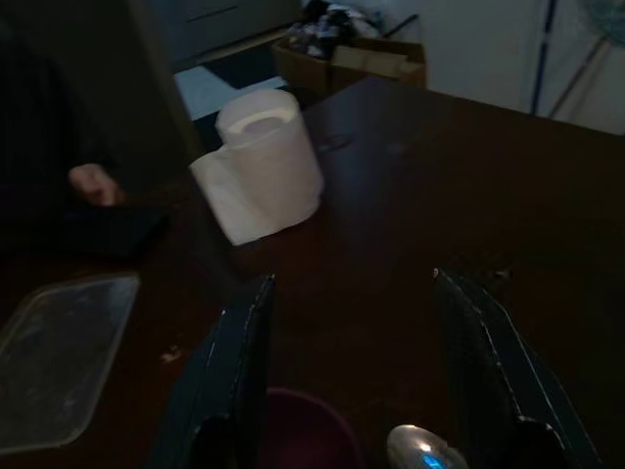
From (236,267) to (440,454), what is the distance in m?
0.242

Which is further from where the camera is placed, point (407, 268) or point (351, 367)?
point (407, 268)

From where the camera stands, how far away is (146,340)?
0.347 meters

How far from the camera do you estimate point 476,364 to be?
80 mm

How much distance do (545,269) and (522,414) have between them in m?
0.300

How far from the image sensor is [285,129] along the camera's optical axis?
0.370 meters

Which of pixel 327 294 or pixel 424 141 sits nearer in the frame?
pixel 327 294

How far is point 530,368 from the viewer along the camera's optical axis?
0.232 feet

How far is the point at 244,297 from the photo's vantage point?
0.309ft

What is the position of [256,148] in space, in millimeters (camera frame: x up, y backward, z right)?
(76, -368, -49)

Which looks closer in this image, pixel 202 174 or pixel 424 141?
pixel 202 174

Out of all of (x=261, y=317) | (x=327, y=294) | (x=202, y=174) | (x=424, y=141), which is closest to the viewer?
(x=261, y=317)

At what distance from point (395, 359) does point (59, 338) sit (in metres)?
0.289

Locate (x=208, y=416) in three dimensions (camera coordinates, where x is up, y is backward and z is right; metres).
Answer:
(-0.028, -0.064, -0.016)

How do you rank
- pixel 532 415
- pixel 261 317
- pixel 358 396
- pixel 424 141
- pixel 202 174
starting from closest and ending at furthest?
pixel 532 415 < pixel 261 317 < pixel 358 396 < pixel 202 174 < pixel 424 141

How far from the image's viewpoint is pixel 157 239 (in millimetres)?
452

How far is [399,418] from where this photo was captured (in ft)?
0.844

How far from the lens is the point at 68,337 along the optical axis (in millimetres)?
364

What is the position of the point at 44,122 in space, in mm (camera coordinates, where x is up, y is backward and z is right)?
(188, -698, -448)

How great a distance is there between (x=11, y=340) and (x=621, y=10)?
1.544 metres

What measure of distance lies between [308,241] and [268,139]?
10.5 cm

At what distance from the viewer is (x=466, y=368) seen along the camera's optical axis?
84 mm

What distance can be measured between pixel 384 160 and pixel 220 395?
1.455 feet
